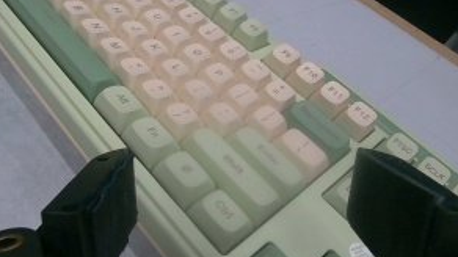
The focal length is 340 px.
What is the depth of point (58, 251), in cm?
6.7
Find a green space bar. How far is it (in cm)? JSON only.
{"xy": [85, 69], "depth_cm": 16.4}
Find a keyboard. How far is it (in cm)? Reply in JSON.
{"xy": [162, 74], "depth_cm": 17.8}
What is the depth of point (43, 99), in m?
0.174
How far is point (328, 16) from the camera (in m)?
0.352
